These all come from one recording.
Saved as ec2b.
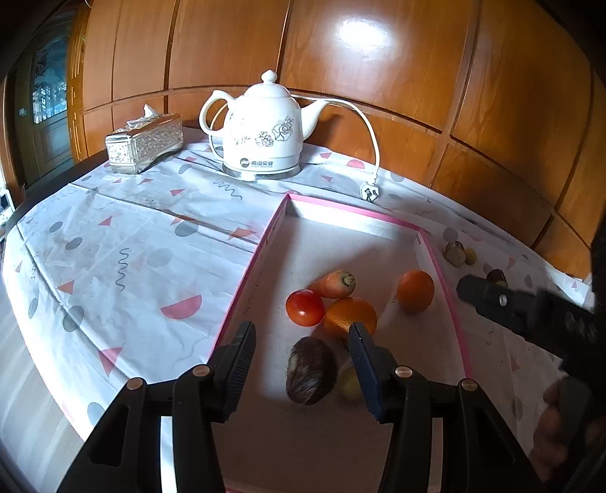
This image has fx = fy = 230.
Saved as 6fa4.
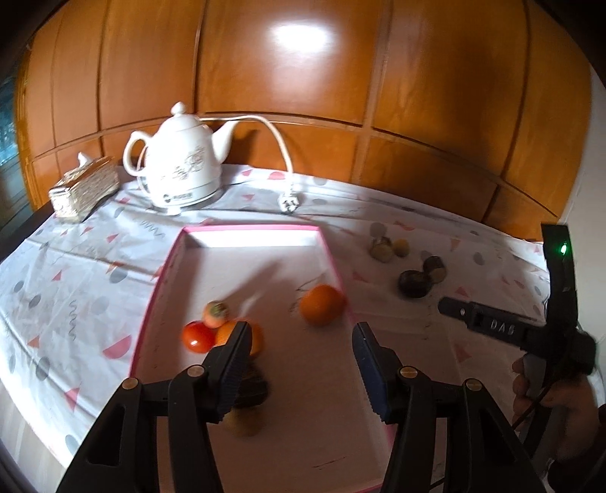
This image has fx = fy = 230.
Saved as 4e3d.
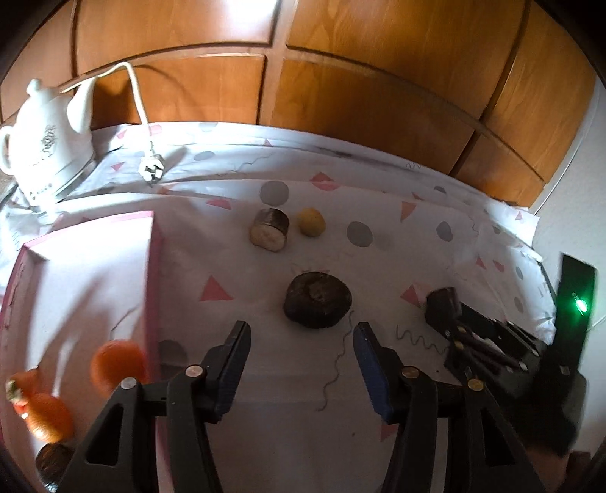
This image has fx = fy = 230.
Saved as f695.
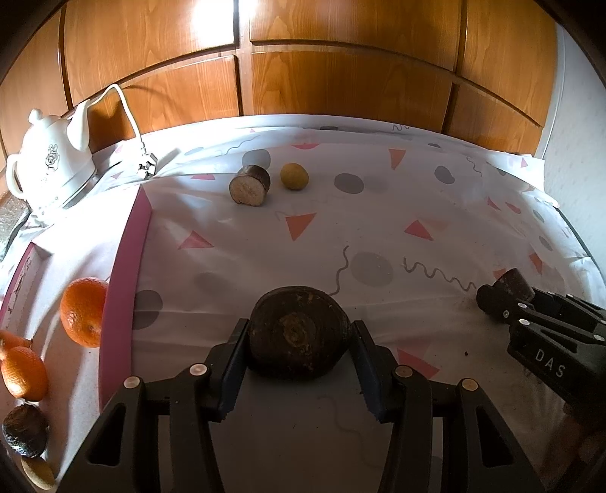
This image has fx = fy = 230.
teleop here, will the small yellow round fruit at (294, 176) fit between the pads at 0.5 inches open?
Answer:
nope
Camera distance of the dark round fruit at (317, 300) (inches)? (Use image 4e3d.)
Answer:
6.3
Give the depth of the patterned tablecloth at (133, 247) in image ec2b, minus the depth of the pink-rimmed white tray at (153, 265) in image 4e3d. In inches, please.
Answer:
2.9
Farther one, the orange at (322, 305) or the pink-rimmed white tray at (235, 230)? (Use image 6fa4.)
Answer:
pink-rimmed white tray
